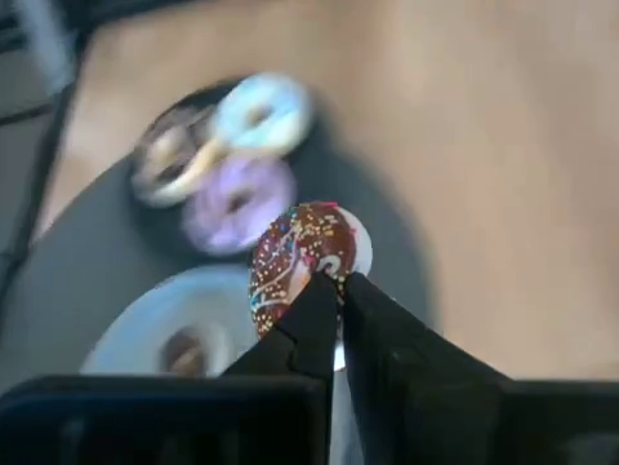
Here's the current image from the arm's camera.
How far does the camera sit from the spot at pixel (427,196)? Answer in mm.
334 millimeters
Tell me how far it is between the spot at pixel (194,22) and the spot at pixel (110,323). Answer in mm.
384 millimeters
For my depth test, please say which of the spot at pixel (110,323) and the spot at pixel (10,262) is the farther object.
the spot at pixel (10,262)
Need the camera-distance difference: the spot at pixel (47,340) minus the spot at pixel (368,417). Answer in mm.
269 millimeters
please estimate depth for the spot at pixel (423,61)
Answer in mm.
403 millimeters
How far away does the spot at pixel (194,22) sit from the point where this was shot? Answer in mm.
520 millimeters
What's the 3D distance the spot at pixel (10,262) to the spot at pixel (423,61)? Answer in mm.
448 millimeters
